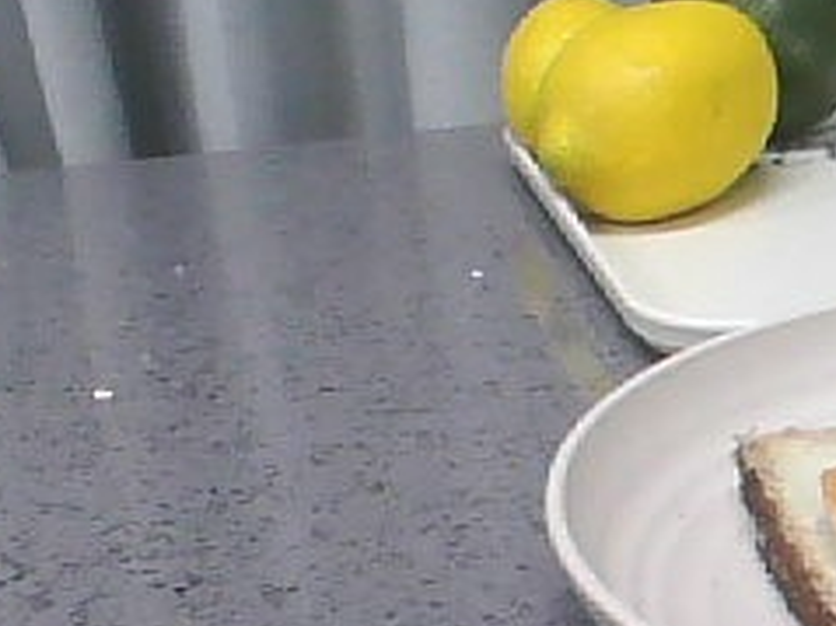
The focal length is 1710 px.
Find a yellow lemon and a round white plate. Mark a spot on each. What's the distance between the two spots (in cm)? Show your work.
Yellow lemon: at (652, 110), depth ≈ 49.8 cm
Round white plate: at (645, 505), depth ≈ 32.1 cm
Offset in the image plane ≈ 12.1 cm
Depth offset = 49.8 - 32.1 = 17.7 cm
Distance = sqrt(offset in the image plane^2 + depth offset^2) = sqrt(12.1^2 + 17.7^2) = 21.4 cm
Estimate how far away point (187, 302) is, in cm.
50.5
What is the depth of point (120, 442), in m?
0.41
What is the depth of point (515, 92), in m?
0.58
